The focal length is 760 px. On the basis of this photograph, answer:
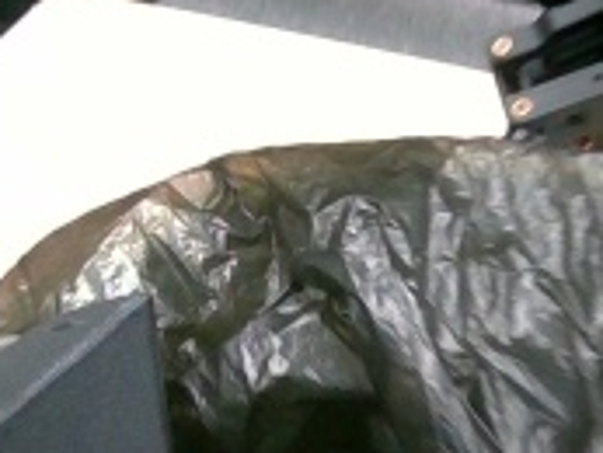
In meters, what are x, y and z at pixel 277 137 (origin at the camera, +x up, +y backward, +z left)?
(0.054, -0.479, 0.012)

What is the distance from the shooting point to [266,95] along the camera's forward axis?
50.5 centimetres

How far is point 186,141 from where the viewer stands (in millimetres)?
484

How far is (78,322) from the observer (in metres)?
0.087

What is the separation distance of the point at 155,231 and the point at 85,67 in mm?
405

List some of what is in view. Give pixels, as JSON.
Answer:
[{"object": "bag", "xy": [510, 360]}]

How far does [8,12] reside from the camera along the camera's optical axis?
1.723 m

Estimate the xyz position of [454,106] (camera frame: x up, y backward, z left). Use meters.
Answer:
(0.078, -0.485, -0.099)

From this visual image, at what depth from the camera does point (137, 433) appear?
0.090 metres

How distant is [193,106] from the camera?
0.504m

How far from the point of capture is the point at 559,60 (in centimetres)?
21.9

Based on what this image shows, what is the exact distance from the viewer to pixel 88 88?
0.524 metres

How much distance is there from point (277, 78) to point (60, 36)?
0.510ft
